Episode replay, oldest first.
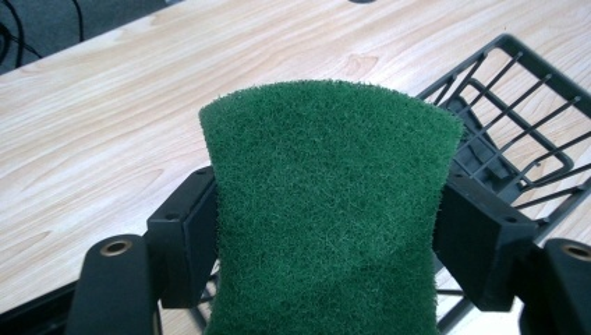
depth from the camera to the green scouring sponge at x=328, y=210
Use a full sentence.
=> The estimated depth of the green scouring sponge at x=328, y=210 from the camera is 7.6 cm.
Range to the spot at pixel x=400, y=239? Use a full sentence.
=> The camera's distance to the spot at pixel x=400, y=239 comes out to 7.7 cm.
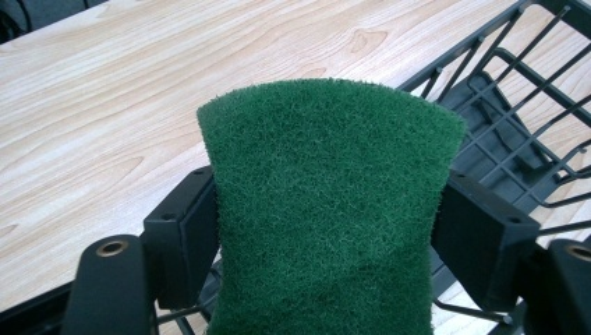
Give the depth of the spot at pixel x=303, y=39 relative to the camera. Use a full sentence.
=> The distance between the lens and the spot at pixel x=303, y=39 is 26.6 cm.
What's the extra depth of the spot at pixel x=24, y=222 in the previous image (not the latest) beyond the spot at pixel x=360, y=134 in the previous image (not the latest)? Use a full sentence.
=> The difference in camera distance, the spot at pixel x=24, y=222 in the previous image (not the latest) minus the spot at pixel x=360, y=134 in the previous image (not the latest), is 16.8 cm.
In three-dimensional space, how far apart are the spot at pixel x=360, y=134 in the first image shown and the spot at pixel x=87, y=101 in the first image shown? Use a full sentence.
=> In the real scene, the spot at pixel x=360, y=134 in the first image shown and the spot at pixel x=87, y=101 in the first image shown are separated by 30.4 cm, point to point.
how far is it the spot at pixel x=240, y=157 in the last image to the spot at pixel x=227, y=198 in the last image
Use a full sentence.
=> Going straight from the spot at pixel x=240, y=157 in the last image to the spot at pixel x=227, y=198 in the last image covers 1.2 cm.
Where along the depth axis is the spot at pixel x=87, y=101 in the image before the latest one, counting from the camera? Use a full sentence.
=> The z-distance from the camera to the spot at pixel x=87, y=101 in the image before the latest one is 28.4 cm.
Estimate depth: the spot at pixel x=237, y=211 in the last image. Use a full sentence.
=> The camera sees the spot at pixel x=237, y=211 in the last image at a depth of 8.0 cm.
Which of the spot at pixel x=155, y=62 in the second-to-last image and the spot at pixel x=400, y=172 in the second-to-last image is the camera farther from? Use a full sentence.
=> When the spot at pixel x=155, y=62 in the second-to-last image and the spot at pixel x=400, y=172 in the second-to-last image are compared by camera distance, the farther is the spot at pixel x=155, y=62 in the second-to-last image.
